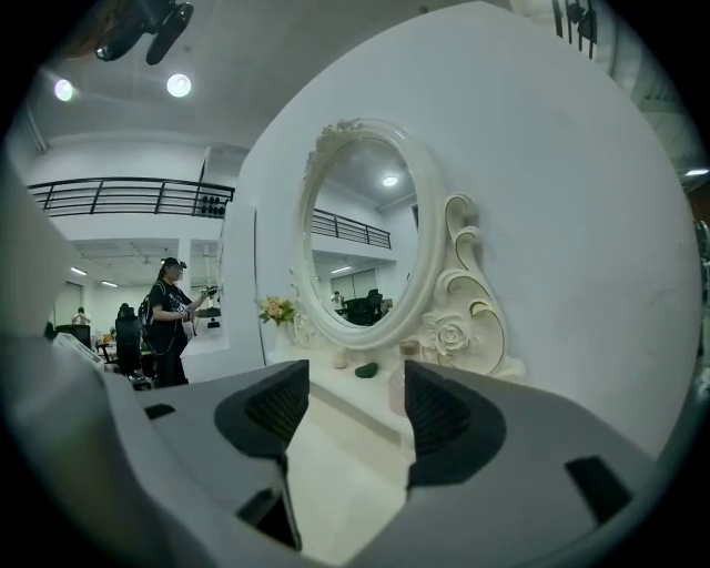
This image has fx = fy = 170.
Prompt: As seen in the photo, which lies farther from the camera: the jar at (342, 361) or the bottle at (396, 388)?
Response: The jar is further.

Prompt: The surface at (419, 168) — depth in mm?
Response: 273 millimetres from the camera.

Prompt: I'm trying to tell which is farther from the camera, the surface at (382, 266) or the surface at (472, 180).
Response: The surface at (382, 266) is the farther one.

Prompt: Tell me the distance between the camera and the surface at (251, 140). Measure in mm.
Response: About 2784 millimetres from the camera.

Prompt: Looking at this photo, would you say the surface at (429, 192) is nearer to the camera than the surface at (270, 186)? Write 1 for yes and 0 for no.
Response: 1

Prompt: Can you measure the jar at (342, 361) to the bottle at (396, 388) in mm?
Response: Roughly 205 millimetres.

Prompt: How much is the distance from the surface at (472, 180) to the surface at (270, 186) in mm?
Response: I get 1219 millimetres.

